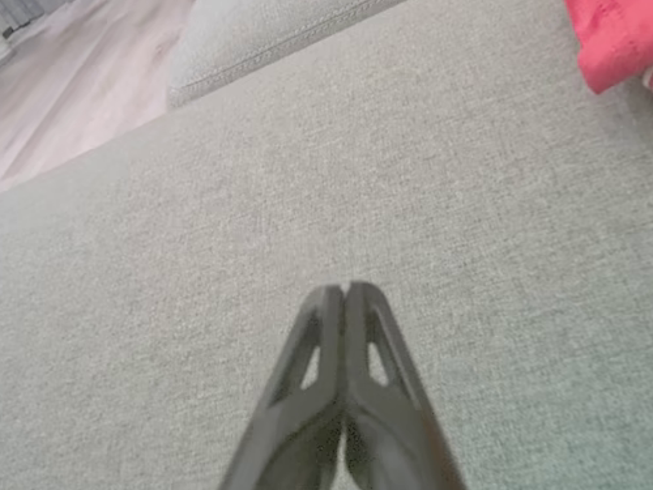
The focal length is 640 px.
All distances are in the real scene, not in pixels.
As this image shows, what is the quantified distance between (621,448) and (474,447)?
3.5cm

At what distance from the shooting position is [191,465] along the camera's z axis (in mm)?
201

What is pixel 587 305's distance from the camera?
17.8 centimetres

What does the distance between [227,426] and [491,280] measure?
0.313 feet

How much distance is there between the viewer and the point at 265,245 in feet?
0.852

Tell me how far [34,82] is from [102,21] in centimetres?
46.8

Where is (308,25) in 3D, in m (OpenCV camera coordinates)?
(-0.016, -0.201, 0.590)

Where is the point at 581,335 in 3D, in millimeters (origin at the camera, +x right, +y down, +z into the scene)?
(69, 24, 173)

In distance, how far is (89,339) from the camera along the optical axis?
0.270 meters

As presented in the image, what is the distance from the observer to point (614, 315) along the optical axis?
0.565 feet

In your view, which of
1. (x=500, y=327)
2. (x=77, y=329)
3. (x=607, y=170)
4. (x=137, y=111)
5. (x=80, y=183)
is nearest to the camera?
(x=500, y=327)

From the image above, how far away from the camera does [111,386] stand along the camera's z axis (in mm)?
243

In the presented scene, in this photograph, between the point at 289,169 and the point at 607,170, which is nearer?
the point at 607,170

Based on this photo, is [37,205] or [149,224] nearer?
[149,224]

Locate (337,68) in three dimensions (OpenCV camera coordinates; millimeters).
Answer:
(6, -100, 364)

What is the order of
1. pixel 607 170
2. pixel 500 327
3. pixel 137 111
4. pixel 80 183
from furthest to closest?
pixel 137 111
pixel 80 183
pixel 607 170
pixel 500 327

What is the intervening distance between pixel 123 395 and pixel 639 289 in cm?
17.7

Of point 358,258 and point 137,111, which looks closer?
point 358,258

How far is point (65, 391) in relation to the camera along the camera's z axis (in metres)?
0.254

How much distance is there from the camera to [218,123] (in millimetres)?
381

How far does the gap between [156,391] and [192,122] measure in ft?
0.728

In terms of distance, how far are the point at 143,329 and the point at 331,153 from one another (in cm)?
11.1

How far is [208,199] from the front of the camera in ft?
1.011
